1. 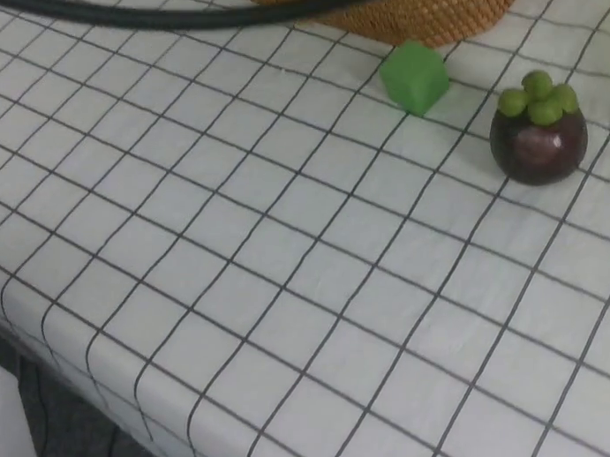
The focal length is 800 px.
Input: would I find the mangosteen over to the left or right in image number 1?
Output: right
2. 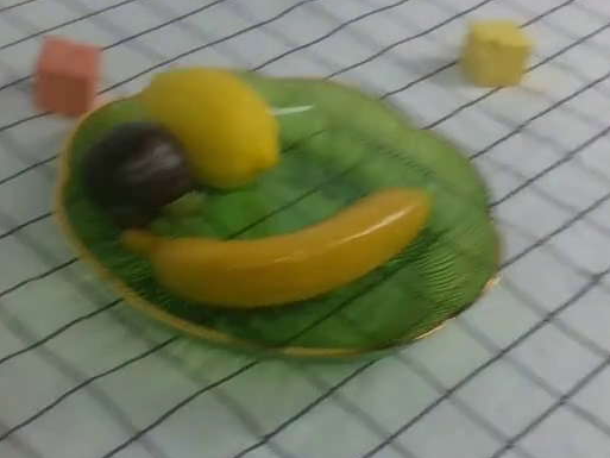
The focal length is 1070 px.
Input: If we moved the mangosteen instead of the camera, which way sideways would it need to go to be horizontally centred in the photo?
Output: right
